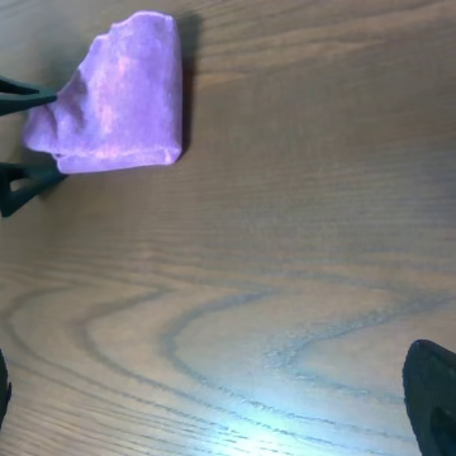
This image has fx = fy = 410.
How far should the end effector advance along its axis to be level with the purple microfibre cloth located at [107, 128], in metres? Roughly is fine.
0.30 m.
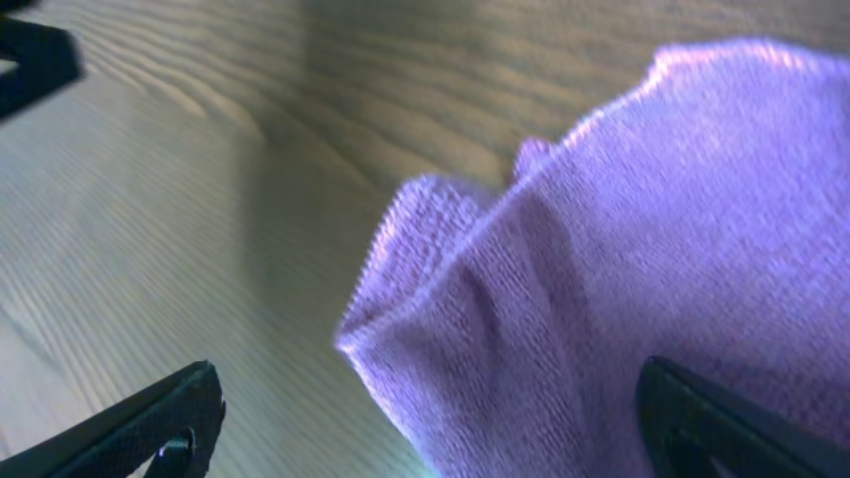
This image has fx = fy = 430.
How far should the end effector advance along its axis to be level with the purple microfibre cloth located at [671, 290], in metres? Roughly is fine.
0.03 m.
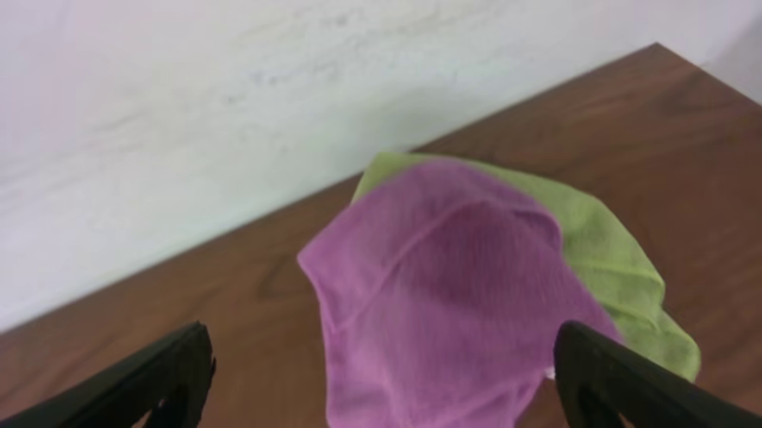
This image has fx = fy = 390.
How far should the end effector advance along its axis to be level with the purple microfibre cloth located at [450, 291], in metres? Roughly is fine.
0.15 m.
